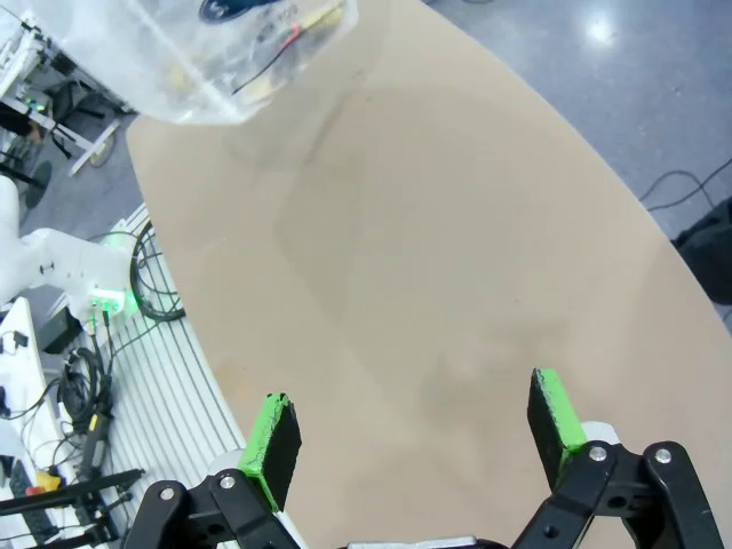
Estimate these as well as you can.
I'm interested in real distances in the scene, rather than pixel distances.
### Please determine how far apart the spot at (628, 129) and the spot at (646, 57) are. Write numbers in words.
twenty-eight centimetres

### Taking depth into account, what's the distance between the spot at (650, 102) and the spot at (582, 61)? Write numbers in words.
twenty-two centimetres

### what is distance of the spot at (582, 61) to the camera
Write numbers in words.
ninety centimetres

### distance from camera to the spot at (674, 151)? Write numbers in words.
seventy-nine centimetres

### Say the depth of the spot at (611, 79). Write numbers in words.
eighty-seven centimetres

